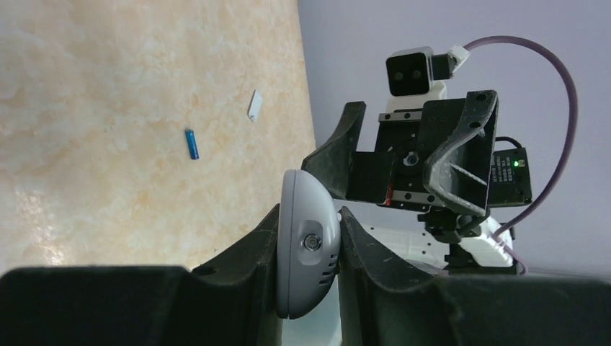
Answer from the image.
Q1. Next, the distance between the spot at 286,310 and the spot at 323,179. Answer in centimeters. Number only.
A1. 16.9

Q2. Next, the distance between the spot at 331,73 and the spot at 594,111. Answer in centimeters. Number only.
A2. 60.5

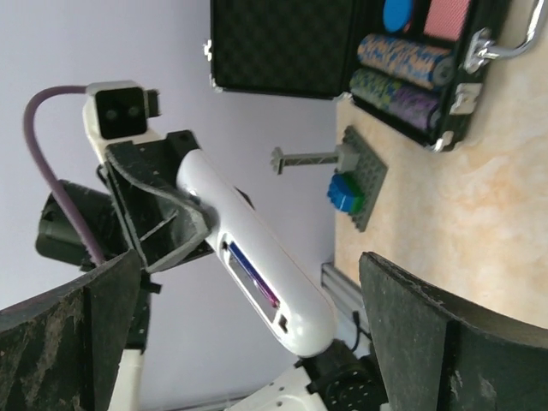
Q3. Next, the distance between the spot at 439,323 and the spot at 402,324. Answer in centimeters. Number only.
A3. 2.2

Q4. Next, the distance between the spot at 491,107 and the spot at 334,346. Answer in centimeters. Number only.
A4. 33.2

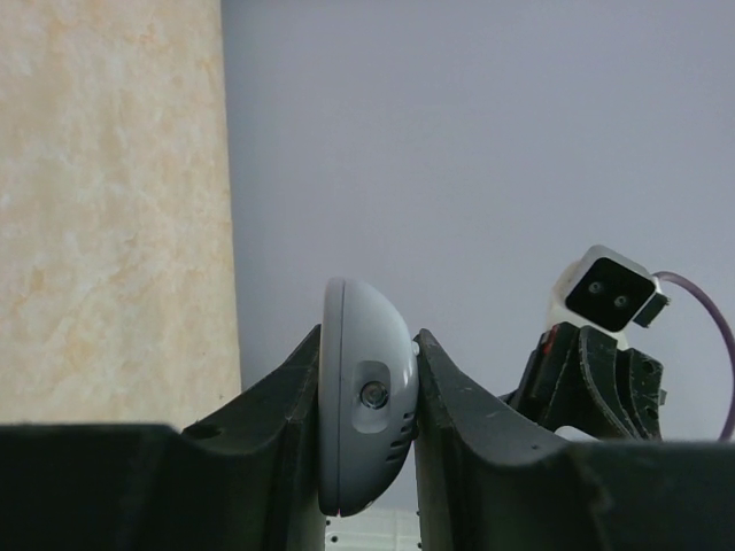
Q5. Next, the distance between the spot at 312,99 and the spot at 284,72. Answer in centimeters. Number only.
A5. 6.6

Q6. Next, the distance between the spot at 82,105 and the spot at 123,260. Answer in centimeters. Number only.
A6. 15.2

